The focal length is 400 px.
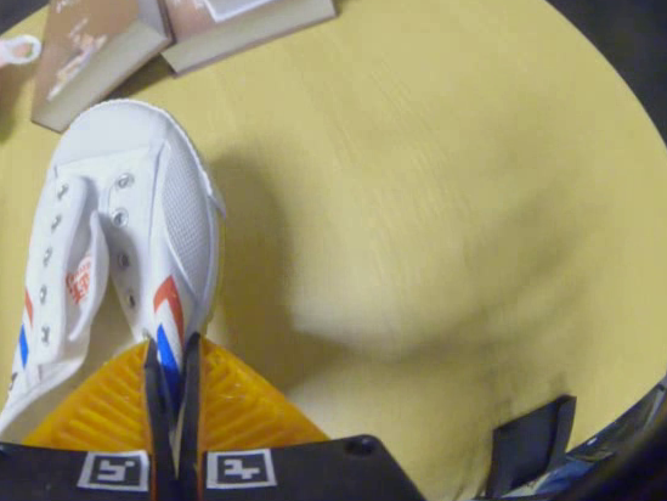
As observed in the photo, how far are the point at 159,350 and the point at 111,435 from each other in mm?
48

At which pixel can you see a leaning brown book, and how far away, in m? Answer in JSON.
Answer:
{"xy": [96, 28], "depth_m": 0.261}

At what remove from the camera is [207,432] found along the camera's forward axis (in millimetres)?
91

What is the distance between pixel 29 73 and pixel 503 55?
54.2cm

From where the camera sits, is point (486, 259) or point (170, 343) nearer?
point (170, 343)

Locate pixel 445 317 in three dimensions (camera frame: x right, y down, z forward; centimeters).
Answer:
(7.4, 4.9, 24.6)

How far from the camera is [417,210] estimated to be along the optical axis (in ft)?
0.86

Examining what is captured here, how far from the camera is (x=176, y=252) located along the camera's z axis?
0.13 m

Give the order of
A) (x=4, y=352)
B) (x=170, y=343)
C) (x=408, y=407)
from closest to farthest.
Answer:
(x=170, y=343), (x=408, y=407), (x=4, y=352)

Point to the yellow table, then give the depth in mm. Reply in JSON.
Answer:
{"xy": [459, 202], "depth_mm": 260}

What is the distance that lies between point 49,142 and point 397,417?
423 mm

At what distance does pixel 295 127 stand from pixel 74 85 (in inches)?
8.19

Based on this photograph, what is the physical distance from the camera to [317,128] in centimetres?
28.3

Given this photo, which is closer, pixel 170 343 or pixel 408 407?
pixel 170 343

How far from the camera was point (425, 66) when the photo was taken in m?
0.28

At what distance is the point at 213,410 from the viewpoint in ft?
0.33

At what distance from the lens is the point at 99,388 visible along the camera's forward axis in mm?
98

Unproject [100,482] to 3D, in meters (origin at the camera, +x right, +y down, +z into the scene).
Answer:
(-0.037, 0.055, 0.056)

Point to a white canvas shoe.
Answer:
[120, 238]

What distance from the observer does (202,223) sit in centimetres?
14.1
